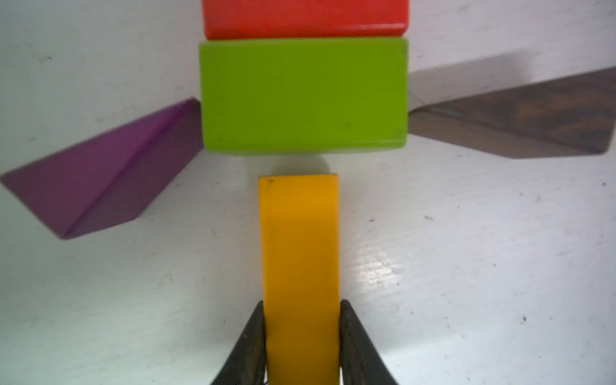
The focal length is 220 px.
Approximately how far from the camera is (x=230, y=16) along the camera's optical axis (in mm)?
62

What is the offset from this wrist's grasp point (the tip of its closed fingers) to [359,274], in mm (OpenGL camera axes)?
(25, 15, -3)

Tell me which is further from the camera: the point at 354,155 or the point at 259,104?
the point at 354,155

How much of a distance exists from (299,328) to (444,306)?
6.8 centimetres

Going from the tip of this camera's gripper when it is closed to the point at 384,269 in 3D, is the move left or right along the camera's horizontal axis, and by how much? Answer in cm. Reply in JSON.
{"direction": "right", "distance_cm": 3.6}

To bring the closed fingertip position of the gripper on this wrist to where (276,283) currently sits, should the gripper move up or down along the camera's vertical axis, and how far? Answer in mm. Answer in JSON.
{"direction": "up", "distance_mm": 18}

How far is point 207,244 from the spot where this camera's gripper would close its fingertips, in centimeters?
5.2

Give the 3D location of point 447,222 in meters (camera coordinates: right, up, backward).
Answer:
(0.062, -0.014, -0.095)

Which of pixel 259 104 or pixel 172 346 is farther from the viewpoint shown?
pixel 172 346

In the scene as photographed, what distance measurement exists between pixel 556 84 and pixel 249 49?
9.3cm

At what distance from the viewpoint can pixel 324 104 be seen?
0.063m

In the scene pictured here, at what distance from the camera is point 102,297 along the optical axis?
9.8cm

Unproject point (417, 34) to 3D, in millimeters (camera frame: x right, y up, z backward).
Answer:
(45, 58, -86)

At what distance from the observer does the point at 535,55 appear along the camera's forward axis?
8.7 cm

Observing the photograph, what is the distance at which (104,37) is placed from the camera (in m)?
0.087

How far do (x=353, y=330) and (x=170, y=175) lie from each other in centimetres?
8.9

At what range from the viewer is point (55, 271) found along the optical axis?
0.316ft

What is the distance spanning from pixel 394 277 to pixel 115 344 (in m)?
0.131

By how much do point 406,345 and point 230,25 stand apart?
0.449 feet

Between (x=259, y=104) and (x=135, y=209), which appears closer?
(x=259, y=104)

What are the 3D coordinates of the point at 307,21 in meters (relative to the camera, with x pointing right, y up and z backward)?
(0.001, 0.045, -0.062)

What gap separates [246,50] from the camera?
0.062 metres

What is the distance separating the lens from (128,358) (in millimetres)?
100

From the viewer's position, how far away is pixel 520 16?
0.086 metres

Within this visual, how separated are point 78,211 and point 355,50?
9.5cm
